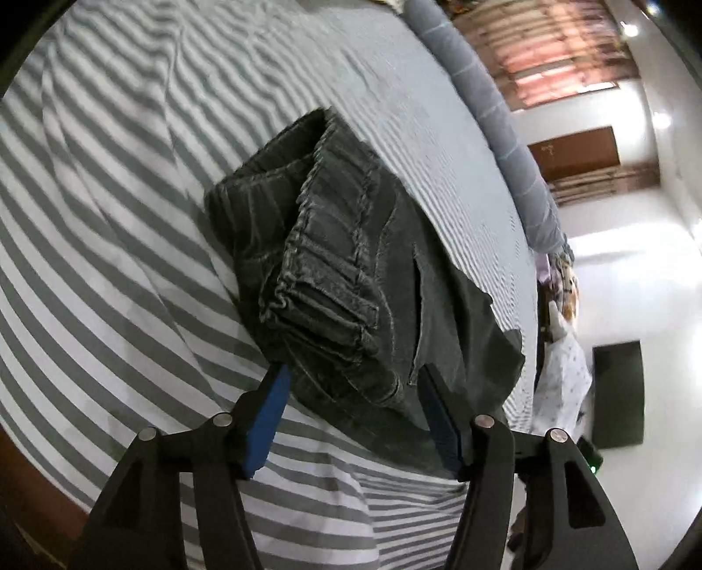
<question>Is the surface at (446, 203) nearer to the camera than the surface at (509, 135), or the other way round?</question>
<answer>The surface at (446, 203)</answer>
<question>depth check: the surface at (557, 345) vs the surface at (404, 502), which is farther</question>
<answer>The surface at (557, 345)</answer>
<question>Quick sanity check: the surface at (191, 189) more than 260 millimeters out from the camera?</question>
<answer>No</answer>
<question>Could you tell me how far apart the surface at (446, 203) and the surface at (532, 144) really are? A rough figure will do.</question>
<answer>~3644 millimeters</answer>
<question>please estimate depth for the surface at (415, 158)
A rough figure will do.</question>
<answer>~322 millimeters</answer>
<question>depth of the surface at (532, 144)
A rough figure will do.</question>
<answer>~2557 millimeters</answer>
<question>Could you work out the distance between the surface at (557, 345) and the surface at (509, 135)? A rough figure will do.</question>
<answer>~1593 millimeters</answer>
